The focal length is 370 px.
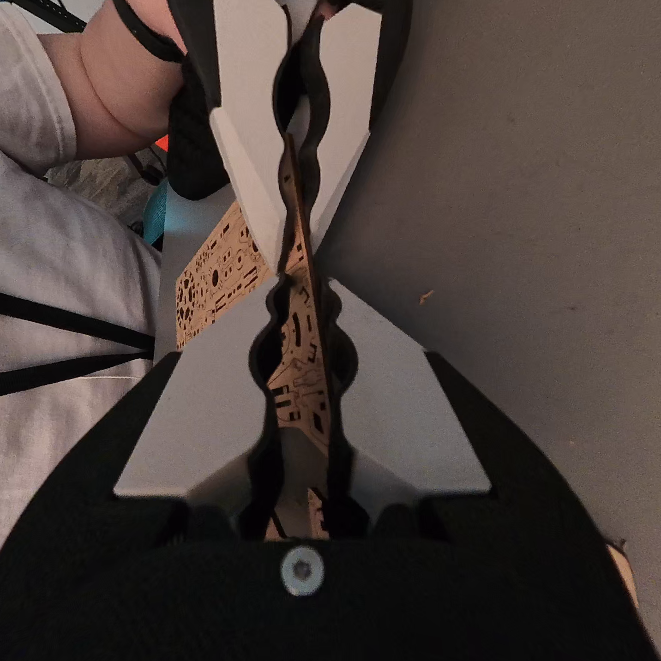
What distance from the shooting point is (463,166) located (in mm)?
152

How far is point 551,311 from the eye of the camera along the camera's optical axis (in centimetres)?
12.9

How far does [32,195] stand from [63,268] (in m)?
0.069

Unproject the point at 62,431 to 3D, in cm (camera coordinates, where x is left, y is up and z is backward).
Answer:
(19.2, -7.0, -25.7)

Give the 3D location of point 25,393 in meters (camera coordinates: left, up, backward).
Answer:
(0.211, -0.042, -0.246)

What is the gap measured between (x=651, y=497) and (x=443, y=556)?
9.2cm

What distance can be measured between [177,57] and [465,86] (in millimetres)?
193

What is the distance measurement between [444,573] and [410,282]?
4.87 inches

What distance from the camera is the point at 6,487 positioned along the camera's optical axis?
23.0 cm

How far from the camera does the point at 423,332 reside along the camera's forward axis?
6.17 inches

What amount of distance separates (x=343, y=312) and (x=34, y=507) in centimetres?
8.1

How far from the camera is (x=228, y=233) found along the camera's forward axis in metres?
0.207

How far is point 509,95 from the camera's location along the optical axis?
14.3 cm

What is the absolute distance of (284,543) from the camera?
5.5cm

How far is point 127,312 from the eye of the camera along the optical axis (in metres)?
0.314

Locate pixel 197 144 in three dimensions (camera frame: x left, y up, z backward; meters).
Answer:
(0.100, 0.141, -0.265)

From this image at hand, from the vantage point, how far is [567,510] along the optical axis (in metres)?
0.065
